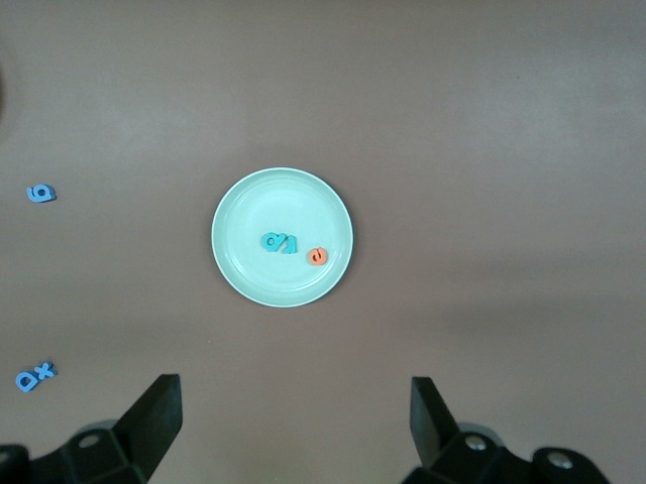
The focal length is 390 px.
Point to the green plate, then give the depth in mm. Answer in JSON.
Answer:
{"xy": [247, 268], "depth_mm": 574}

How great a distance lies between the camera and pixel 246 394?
61.6cm

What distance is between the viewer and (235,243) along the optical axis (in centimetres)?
56.6

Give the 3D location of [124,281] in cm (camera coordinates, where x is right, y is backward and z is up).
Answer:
(-30.4, -58.8, -5.8)

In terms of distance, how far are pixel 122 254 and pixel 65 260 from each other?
0.294 ft

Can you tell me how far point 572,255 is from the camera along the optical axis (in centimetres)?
57.3

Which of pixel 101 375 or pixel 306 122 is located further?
pixel 101 375

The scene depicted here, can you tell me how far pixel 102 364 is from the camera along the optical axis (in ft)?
2.00

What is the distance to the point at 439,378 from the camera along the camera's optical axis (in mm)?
607

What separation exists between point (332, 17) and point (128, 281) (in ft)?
1.57

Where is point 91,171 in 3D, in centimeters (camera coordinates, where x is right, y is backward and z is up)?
(-33.9, -56.1, 10.4)

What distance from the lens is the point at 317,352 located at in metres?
0.60

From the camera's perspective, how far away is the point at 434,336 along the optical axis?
1.955ft

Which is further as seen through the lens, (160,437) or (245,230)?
(245,230)

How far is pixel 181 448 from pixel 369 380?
0.33m

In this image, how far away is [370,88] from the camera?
53.7cm

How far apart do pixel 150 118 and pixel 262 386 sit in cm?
43.4

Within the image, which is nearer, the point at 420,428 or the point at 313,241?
the point at 420,428
